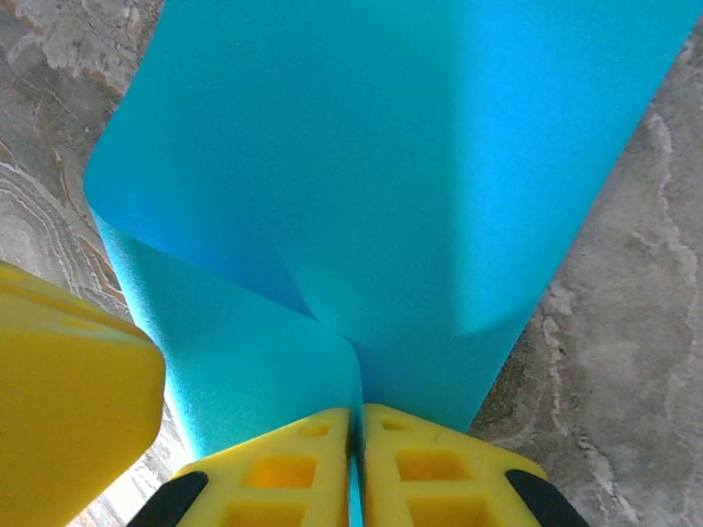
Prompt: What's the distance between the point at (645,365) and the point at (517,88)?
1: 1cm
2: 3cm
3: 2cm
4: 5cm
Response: 4

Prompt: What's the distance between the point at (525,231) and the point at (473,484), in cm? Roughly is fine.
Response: 4cm.

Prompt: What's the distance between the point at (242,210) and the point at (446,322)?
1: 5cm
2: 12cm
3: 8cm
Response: 1

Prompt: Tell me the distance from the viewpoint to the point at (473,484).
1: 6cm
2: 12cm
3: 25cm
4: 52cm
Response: 1

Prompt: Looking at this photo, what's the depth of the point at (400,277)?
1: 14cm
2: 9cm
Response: 2

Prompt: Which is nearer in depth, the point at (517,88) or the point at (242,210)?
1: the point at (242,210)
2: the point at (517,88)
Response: 2

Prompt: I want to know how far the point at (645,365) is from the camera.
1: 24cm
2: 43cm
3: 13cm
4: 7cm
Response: 4

